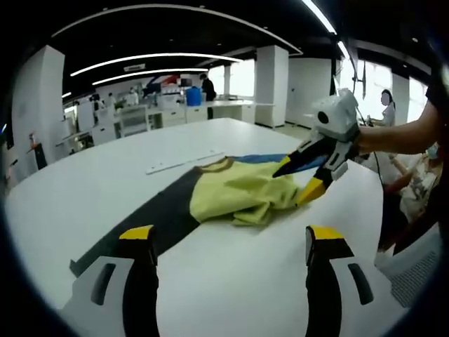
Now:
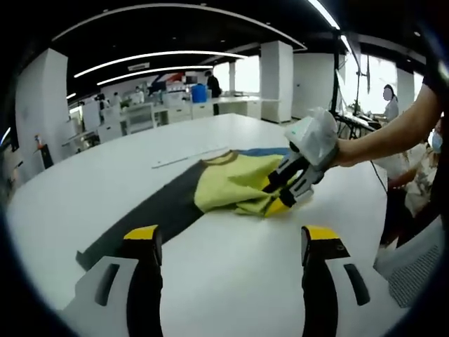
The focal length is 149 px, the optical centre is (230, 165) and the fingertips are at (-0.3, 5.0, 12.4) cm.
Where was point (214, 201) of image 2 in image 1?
[210, 210]
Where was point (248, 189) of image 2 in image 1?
[245, 197]
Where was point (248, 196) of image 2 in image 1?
[246, 205]
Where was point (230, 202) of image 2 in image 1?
[227, 212]
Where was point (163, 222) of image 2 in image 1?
[158, 230]
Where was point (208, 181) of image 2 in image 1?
[203, 189]
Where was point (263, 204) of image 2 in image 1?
[261, 213]
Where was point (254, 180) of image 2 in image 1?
[251, 188]
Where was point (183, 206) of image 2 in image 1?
[178, 215]
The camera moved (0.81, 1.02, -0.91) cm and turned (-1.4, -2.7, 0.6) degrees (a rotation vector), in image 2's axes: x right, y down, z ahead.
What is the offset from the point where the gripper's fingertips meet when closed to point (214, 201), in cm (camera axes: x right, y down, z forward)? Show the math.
Same point in image 1: (210, 210)
Lens distortion: small
Corrected for the turn = (210, 210) rotated by (1.4, 2.7, -0.6) degrees = (218, 206)
Disparity in y = 206 − 201 = 5 px, too small to triangulate
Depth by eye ≈ 28.4 cm
Right of the camera ≈ -3.2 cm
Down from the camera ≈ 7.0 cm
From the fingertips = (right, down, depth) − fingertips = (-3.2, 7.0, 28.4) − (-0.3, 5.0, 12.4) = (-2.9, 2.0, 16.0) cm
Between the fingers? no
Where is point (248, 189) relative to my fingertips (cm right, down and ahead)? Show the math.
Same point in image 1: (245, 197)
Lens distortion: small
Corrected for the turn = (245, 197) rotated by (1.4, 2.7, -0.6) degrees = (252, 193)
Disparity in x = 252 − 248 = 4 px, too small to triangulate
Depth by eye ≈ 28.7 cm
Right of the camera = (x − centre x) × depth / focal length = (248 − 230) × 28.7 / 149 = 3.5 cm
Down from the camera = (y − centre y) × depth / focal length = (189 − 165) × 28.7 / 149 = 4.6 cm
From the fingertips = (right, down, depth) − fingertips = (3.5, 4.6, 28.7) − (-0.3, 5.0, 12.4) = (3.8, -0.4, 16.3) cm
Between the fingers? no
